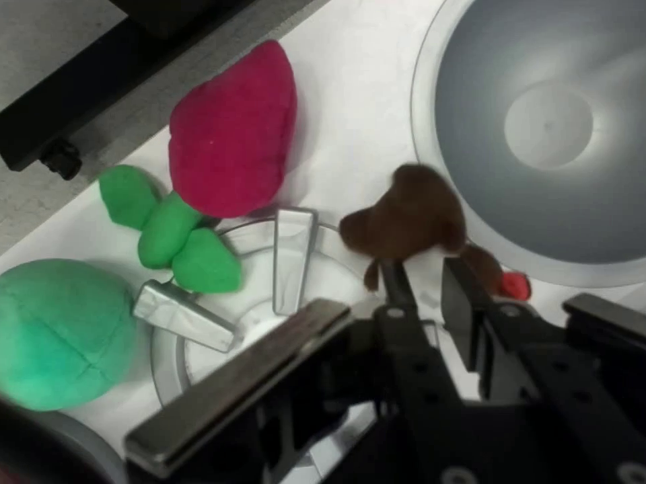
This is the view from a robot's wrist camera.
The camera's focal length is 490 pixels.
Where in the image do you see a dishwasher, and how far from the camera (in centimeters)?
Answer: no dishwasher in this image
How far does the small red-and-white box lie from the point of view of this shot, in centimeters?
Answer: not visible
Where along the depth axis is the green round plush, counting from the camera, in centimeters?
Answer: 20.1
Where in the image do you see a green three-lobed toy, and how far from the camera (in centimeters)?
Answer: (168, 232), 23.5 centimeters
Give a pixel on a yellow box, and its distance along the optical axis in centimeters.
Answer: not in the image
Any magenta plush in view?
Answer: yes
Find the grey sink bowl. Give the pixel, then the depth in centimeters.
Answer: (585, 221), 22.4 centimeters
